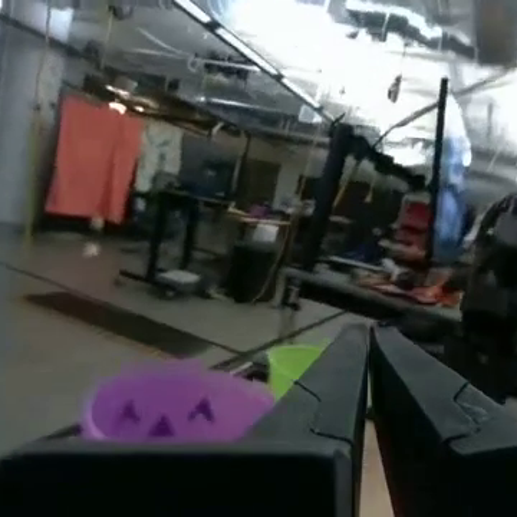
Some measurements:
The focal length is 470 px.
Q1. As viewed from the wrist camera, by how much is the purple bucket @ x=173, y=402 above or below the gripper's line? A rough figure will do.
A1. 9 inches down in the wrist view.

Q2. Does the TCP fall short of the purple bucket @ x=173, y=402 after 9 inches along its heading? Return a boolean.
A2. True

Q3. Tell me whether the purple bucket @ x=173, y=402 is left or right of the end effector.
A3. The answer is left.

